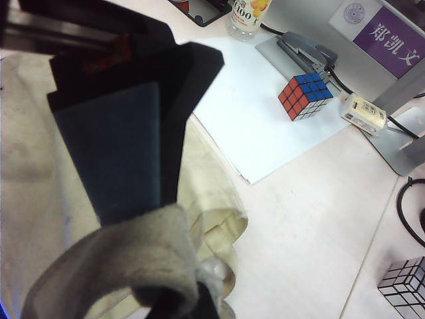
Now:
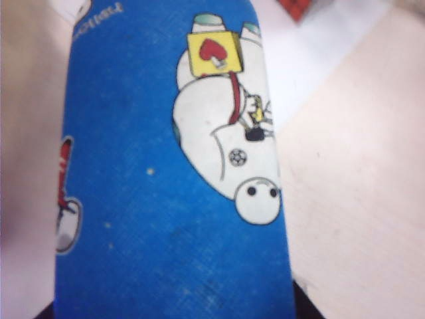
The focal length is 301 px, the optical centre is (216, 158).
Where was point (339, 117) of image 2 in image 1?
[306, 174]
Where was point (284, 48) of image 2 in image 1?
[281, 129]
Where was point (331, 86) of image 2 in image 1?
[305, 157]
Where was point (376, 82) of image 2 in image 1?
[332, 162]
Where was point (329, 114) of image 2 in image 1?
[300, 171]
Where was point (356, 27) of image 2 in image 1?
[326, 130]
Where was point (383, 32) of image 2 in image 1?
[341, 137]
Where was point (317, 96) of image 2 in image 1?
[296, 159]
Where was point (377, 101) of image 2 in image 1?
[330, 172]
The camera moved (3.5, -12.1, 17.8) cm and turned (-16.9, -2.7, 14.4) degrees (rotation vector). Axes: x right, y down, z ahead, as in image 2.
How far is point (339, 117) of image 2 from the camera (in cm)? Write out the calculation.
In image 1: (306, 174)
Lens distortion: small
With the camera's turn undone = (306, 174) rotated by (16.9, 2.7, -14.4) degrees = (315, 58)
Parallax in y = 58 - 117 = -59 px
Pixels from centre = 58 - 158 = -100 px
Depth = (focal length * move down - pixels from centre * move ahead) / parallax = (301 * (-12.1) - (-100) * 17.8) / (-59) = (-3642.1 - (-1780)) / (-59) = -1862.1 / (-59) = 31.6 cm
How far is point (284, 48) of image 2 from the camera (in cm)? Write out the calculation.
In image 1: (281, 129)
Lens distortion: small
With the camera's turn undone = (281, 129) rotated by (16.9, 2.7, -14.4) degrees = (280, 15)
Parallax in y = 15 - 48 = -33 px
Pixels from centre = 15 - 158 = -143 px
Depth = (focal length * move down - pixels from centre * move ahead) / parallax = (301 * (-12.1) - (-143) * 17.8) / (-33) = (-3642.1 - (-2545.4)) / (-33) = -1096.7 / (-33) = 33.2 cm
